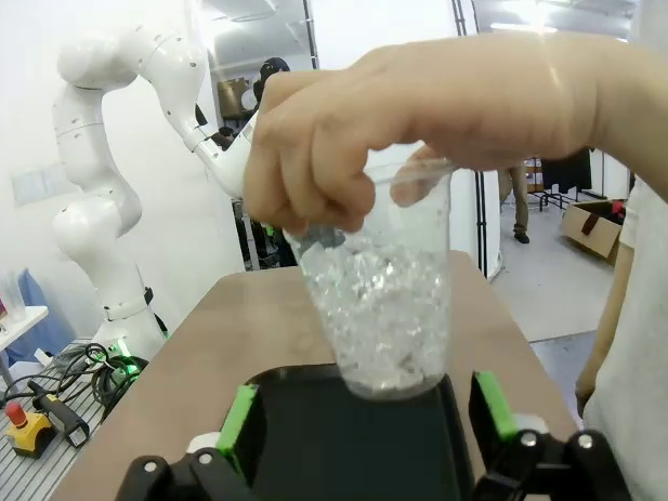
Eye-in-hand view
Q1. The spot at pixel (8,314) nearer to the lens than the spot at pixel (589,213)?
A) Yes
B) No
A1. A) Yes

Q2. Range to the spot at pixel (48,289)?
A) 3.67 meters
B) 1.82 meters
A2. B) 1.82 meters

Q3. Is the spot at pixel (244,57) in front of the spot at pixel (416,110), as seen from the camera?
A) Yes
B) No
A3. B) No

